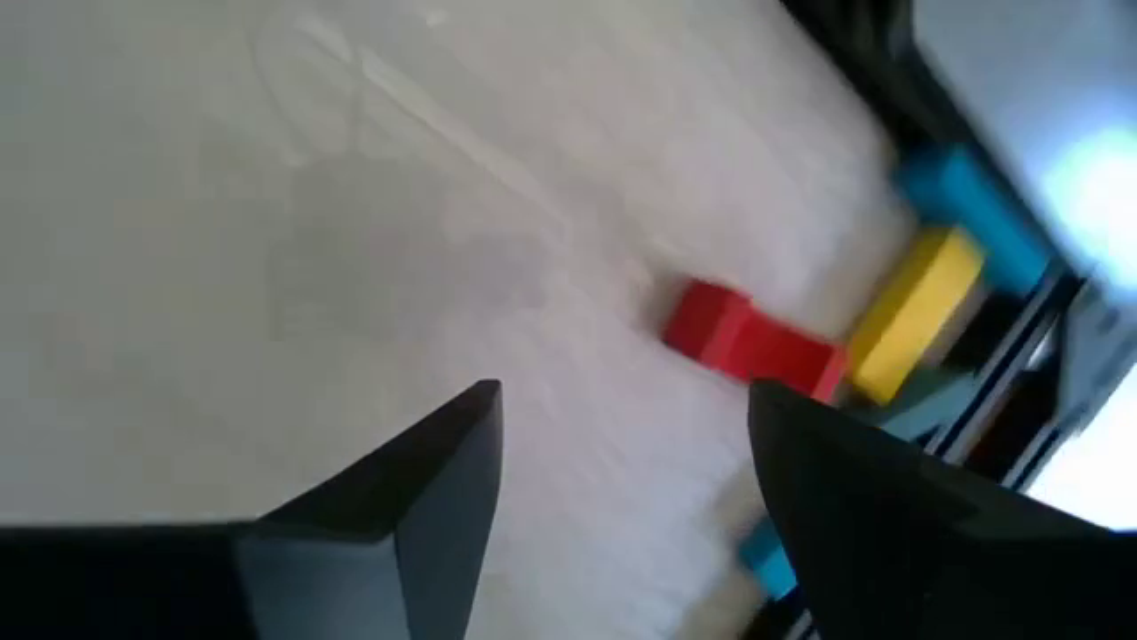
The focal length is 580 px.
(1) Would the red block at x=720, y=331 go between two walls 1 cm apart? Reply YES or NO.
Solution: NO.
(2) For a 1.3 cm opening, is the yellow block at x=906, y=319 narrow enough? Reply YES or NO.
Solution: NO.
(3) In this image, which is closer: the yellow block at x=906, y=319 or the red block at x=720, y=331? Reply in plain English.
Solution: The red block is in front.
